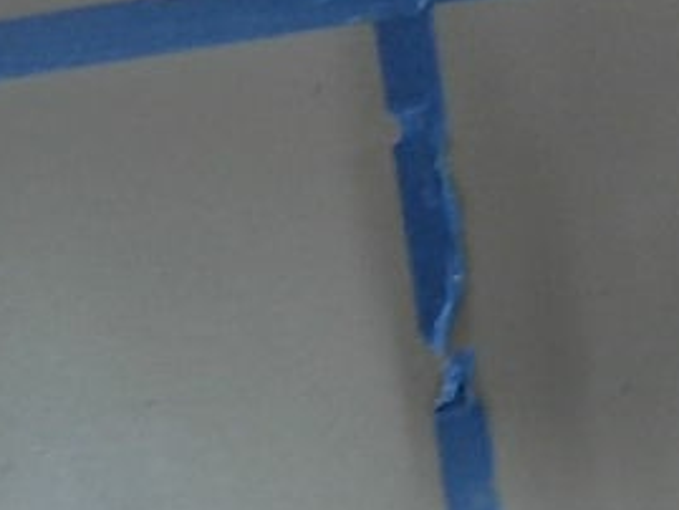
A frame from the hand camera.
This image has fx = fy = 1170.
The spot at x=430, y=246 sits two hundred three millimetres from the camera.
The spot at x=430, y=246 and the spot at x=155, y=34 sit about sixty millimetres from each other.
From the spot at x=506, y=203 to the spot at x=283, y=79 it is forty-three millimetres.
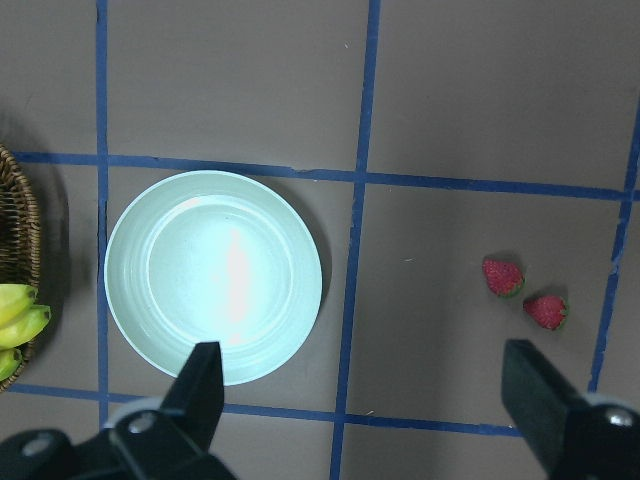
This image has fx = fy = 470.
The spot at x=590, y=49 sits three hundred ninety-six millimetres from the camera.
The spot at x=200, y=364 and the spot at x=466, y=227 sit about three hundred forty-one millimetres from each other.
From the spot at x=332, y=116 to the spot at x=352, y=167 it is forty-eight millimetres.
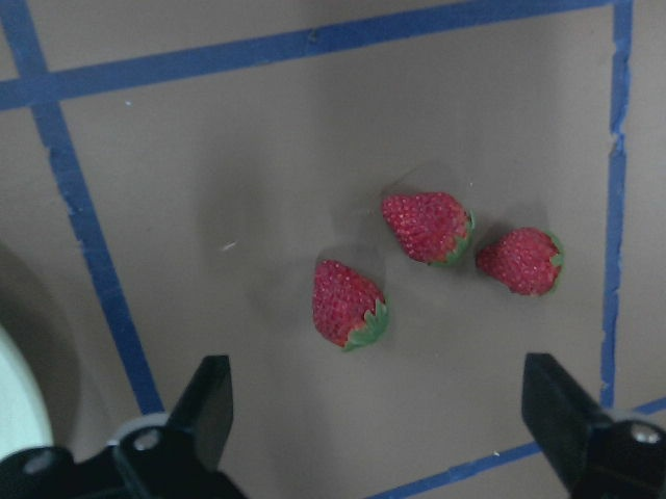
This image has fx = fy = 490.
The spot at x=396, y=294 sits two hundred thirty millimetres from the camera.
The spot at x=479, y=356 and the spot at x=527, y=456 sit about eighty-four millimetres from each other.
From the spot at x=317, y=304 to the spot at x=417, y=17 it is one hundred twenty-two millimetres.
